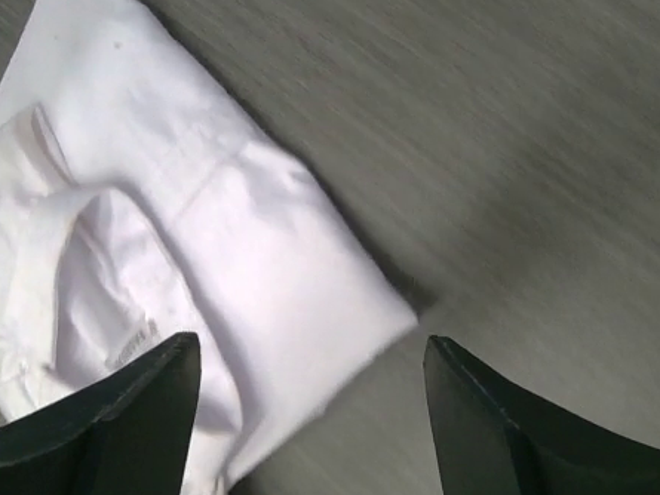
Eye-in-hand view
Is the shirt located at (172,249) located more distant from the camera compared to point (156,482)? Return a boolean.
True
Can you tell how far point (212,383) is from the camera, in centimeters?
29.8 centimeters.
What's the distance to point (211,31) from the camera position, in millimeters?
316 millimeters.
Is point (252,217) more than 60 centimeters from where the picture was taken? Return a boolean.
False
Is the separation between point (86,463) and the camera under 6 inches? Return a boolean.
True
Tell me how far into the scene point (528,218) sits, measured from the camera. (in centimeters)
26.8 centimeters.
